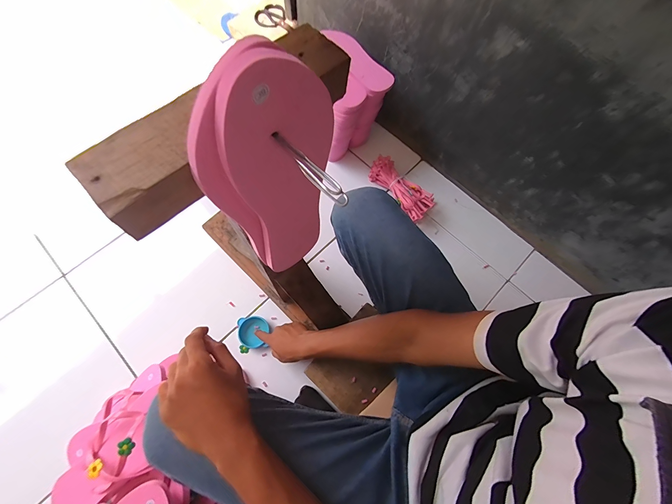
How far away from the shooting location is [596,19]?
43.8 cm

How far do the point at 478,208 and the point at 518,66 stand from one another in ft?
1.17

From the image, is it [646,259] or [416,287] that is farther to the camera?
[646,259]

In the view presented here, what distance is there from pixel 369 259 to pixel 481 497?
30.2 centimetres

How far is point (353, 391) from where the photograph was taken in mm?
581

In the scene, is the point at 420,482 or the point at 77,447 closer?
the point at 420,482

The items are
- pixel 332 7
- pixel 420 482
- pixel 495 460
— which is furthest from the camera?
pixel 332 7

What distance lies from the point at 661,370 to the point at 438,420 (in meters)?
0.26

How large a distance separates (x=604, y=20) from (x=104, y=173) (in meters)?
0.66

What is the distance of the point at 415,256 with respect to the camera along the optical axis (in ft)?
1.47

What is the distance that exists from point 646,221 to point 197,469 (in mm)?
816

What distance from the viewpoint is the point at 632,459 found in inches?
6.81

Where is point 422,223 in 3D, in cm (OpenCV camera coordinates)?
(23.3, -7.7, 81.1)

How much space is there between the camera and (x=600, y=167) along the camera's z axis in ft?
1.82

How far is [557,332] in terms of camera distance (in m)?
0.25

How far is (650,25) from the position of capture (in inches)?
15.81

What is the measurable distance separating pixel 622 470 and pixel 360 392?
44.8 cm

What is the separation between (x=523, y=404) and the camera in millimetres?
292

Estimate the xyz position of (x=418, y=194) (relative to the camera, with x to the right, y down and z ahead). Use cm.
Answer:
(21.9, -15.4, 79.5)

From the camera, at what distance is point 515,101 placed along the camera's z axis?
1.926 feet

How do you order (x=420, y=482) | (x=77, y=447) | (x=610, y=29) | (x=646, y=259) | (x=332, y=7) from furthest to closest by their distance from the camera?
(x=332, y=7) → (x=646, y=259) → (x=77, y=447) → (x=610, y=29) → (x=420, y=482)

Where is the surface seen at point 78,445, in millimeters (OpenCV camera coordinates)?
(-422, 317, 492)

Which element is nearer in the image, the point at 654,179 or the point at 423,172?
the point at 654,179
